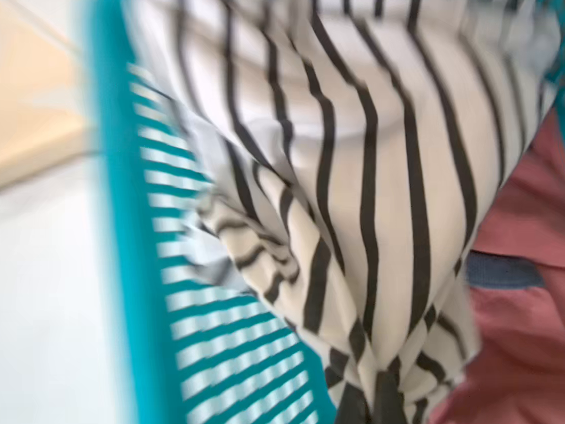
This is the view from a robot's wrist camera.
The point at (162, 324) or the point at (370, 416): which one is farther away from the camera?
The point at (162, 324) is the more distant one.

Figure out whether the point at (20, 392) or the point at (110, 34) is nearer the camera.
The closer one is the point at (110, 34).

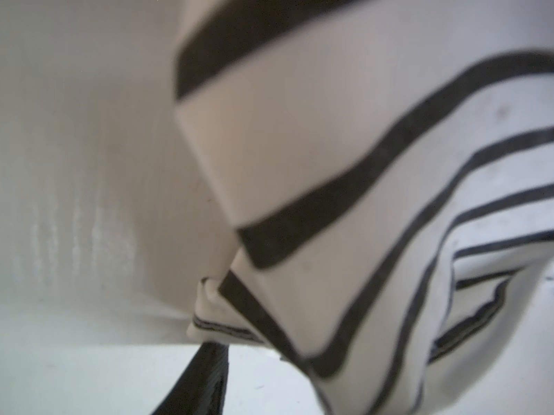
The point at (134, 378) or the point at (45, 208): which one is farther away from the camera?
The point at (134, 378) is the more distant one.

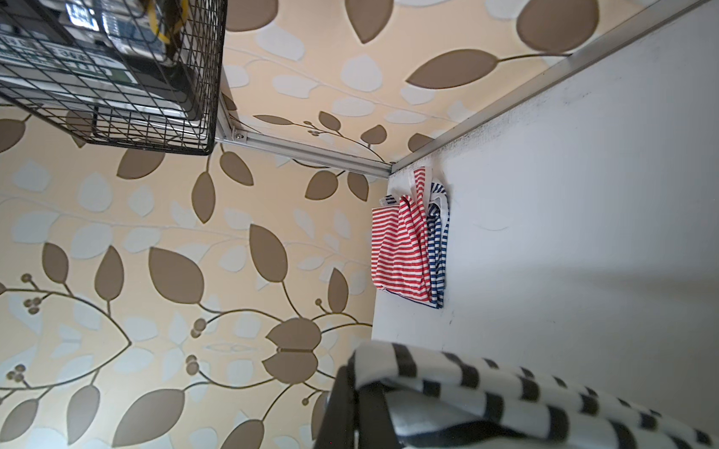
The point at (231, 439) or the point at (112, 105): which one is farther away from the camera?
The point at (231, 439) is the more distant one.

